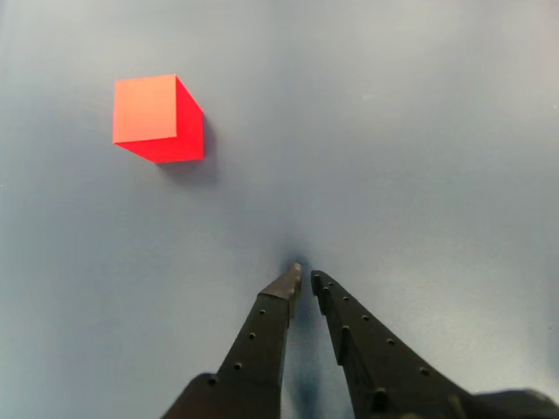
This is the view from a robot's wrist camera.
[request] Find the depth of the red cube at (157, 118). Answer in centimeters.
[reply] 11.5
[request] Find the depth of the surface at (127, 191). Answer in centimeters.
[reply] 14.5
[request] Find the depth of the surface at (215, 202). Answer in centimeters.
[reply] 14.1
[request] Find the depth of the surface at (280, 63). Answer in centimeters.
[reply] 14.8
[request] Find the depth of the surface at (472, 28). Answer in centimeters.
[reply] 14.4
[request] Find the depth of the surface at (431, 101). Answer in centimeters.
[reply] 14.0
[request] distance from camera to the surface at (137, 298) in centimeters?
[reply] 13.7
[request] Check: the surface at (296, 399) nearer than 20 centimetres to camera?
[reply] yes
